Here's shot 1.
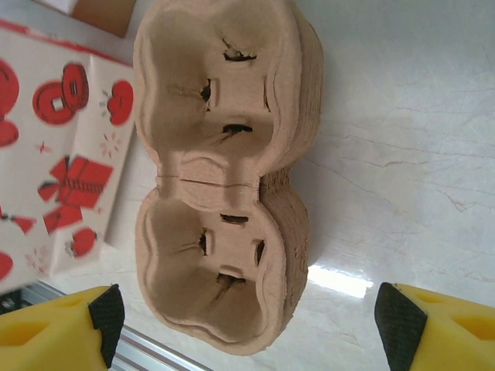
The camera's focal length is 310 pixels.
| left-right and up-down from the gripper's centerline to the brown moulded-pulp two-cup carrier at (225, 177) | Left by 1.2 cm and up by 0.3 cm. |
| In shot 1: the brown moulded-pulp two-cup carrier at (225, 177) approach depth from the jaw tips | 8.5 cm. |
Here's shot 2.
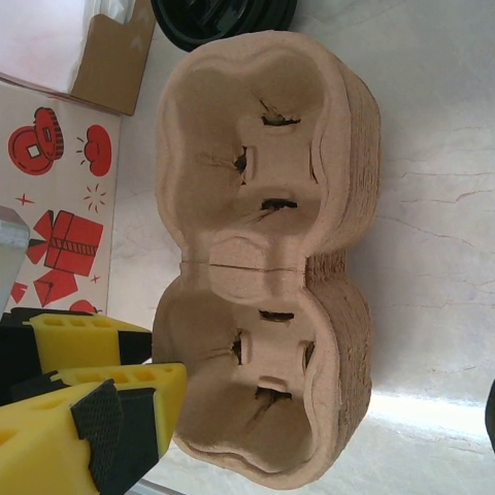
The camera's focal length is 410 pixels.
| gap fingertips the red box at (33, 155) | 29.5 cm. |
